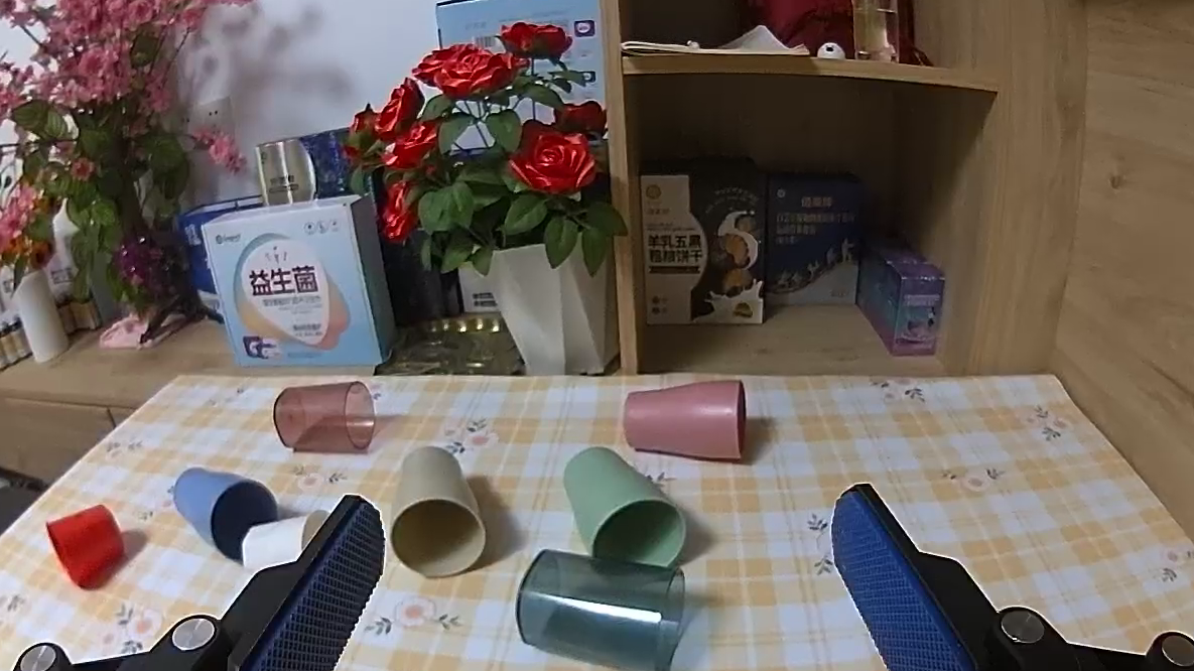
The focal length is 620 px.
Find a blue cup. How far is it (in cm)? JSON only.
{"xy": [223, 505], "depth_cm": 42.5}
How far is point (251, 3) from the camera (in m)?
0.908
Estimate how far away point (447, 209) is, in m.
0.569
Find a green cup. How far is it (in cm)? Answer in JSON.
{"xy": [632, 536], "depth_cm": 46.0}
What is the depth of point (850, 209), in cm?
87.7
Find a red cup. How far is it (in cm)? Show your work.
Pixel: (688, 418)
Opposite edges: (624, 421), (745, 421)
Apparent size = 745 - 624 = 121 px
Real size ≈ 10.9 cm
Distance from the camera = focal length * real size / apparent size = 620 * 10.9 / 121 = 55.9 cm
